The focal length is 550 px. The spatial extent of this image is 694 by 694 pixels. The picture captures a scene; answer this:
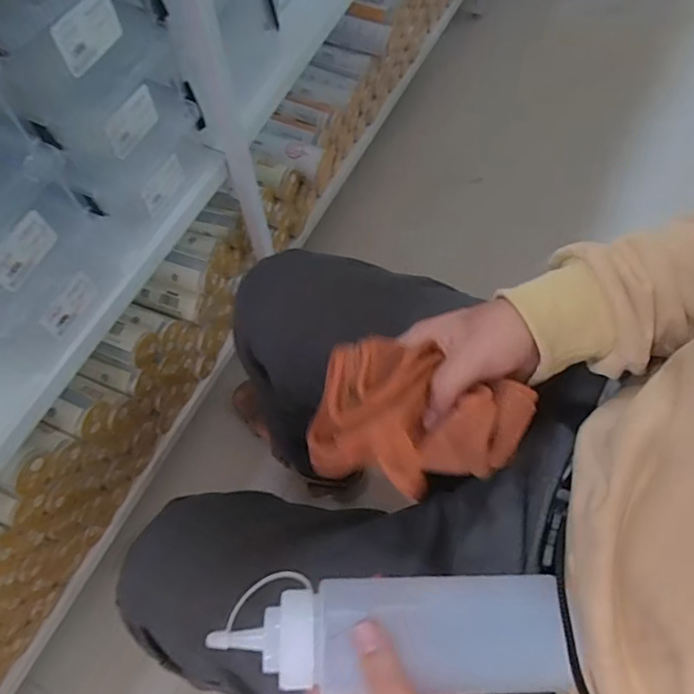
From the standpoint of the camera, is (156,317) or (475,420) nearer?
(475,420)

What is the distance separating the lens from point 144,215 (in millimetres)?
563

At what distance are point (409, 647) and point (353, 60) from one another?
913 mm

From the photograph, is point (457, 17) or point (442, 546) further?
point (457, 17)

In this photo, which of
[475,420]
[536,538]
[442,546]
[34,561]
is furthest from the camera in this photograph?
[34,561]

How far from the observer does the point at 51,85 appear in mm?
412

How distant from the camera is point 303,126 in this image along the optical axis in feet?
2.903

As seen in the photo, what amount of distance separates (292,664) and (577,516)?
19.0 centimetres

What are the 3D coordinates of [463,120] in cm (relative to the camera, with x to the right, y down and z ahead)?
(33.5, -65.0, 157.9)

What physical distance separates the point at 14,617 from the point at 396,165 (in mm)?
1360

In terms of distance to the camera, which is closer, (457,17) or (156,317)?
(156,317)

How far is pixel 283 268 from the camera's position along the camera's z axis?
474 millimetres

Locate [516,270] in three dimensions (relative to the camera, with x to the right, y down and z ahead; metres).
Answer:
(0.580, -0.260, 1.879)

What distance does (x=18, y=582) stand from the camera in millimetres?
599

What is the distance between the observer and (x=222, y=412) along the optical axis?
2.938 feet

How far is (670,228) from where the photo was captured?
1.193 feet

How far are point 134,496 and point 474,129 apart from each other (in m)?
1.336

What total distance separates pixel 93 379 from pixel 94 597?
1.056ft

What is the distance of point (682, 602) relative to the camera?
26.0 cm

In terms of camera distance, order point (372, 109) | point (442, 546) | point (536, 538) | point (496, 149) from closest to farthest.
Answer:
point (536, 538), point (442, 546), point (372, 109), point (496, 149)

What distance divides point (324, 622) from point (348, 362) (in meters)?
0.152

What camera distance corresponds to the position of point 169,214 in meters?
0.594

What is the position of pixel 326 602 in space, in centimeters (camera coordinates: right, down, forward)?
(-1.2, 15.2, 32.8)
